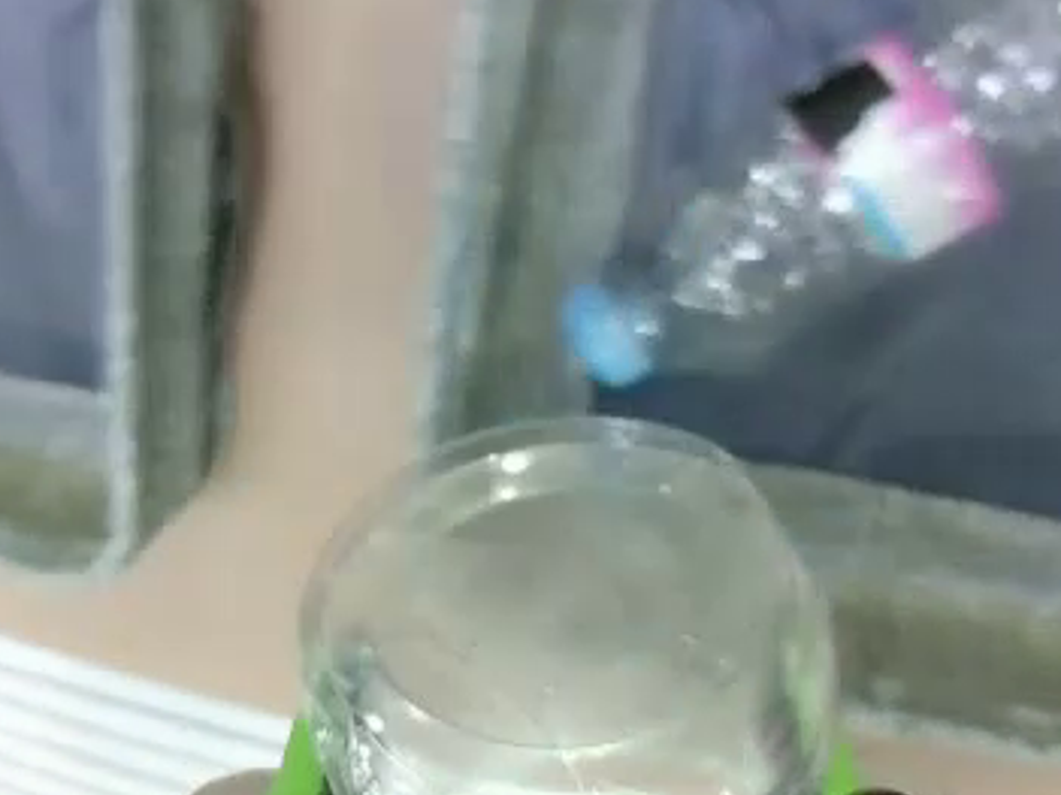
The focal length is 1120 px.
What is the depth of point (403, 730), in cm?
11.3
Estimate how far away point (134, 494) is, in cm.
32.4
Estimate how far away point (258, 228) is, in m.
0.36
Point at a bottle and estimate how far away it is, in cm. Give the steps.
Position in the image: (878, 167)
Edge pixels: (786, 99), (897, 261)
Apparent span = √((897 − 786)² + (261 − 99)²) = 196 px
Real span ≈ 4.9 cm
Distance = focal length × real span ÷ apparent span = 1120 × 4.9 ÷ 196 = 28.0 cm
